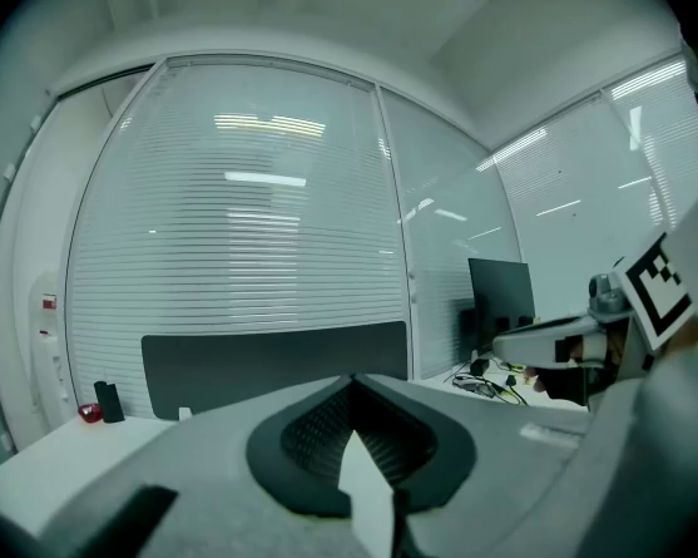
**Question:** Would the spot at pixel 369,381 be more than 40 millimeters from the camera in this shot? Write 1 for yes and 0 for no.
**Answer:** 1

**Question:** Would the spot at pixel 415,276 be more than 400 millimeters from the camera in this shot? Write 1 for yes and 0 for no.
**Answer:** 1

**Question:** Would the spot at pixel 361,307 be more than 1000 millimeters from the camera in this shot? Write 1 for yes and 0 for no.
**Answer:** 0

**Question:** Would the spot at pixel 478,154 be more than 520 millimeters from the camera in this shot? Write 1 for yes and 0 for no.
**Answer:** 1

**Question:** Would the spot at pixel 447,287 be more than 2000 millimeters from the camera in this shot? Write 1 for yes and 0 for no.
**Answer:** 0

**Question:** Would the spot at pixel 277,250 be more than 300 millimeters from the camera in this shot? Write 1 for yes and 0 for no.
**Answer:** 1

